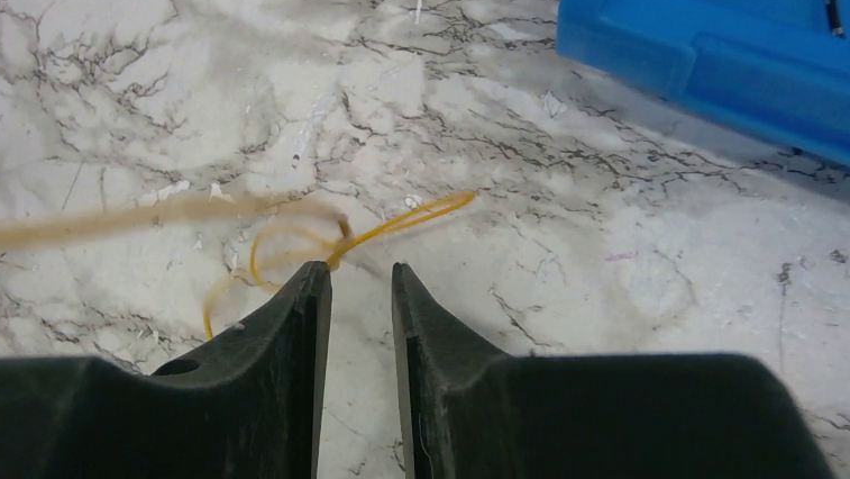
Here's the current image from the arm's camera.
Input: how far left or right do the fingers have to go to be in line with the blue plastic bin @ (x=693, y=15)
In mm, please. No need to be exact. Positive means right.
Output: +93
